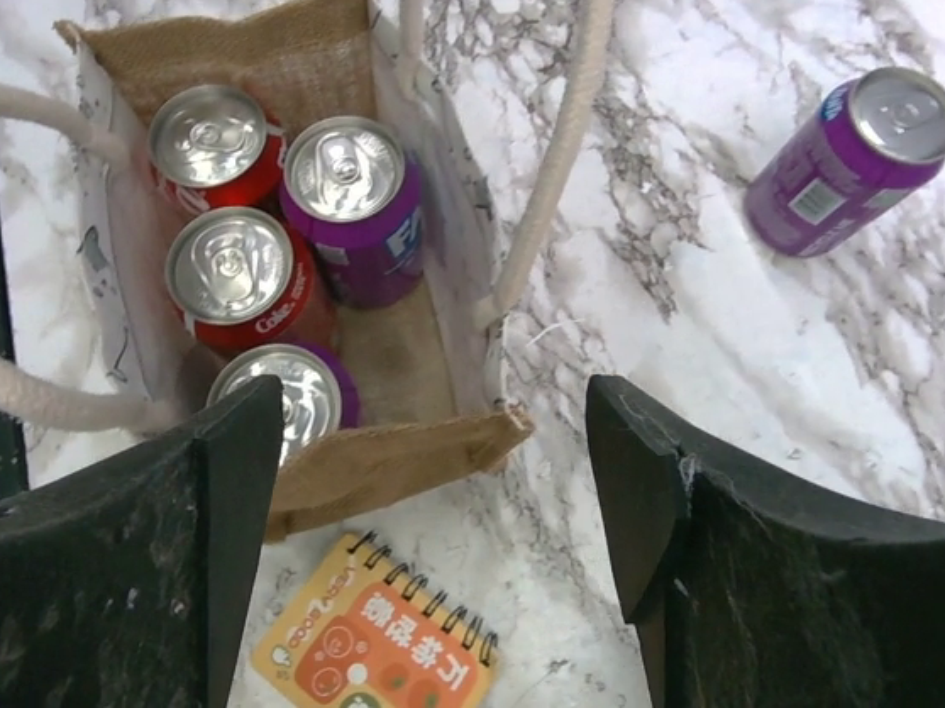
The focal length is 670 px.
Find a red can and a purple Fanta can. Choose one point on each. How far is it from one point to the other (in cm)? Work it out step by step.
Red can: pixel (246, 285), depth ≈ 28.2 cm
Purple Fanta can: pixel (881, 136), depth ≈ 31.7 cm
Offset in the image plane ≈ 30.1 cm
Depth offset = 31.7 - 28.2 = 3.5 cm
Straight-line distance = sqrt(offset in the image plane^2 + depth offset^2) = sqrt(30.1^2 + 3.5^2) = 30.3 cm
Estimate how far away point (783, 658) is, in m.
0.067
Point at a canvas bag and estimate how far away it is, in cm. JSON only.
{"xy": [317, 56], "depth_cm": 31.3}
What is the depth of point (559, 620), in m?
0.350
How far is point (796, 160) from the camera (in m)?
0.359
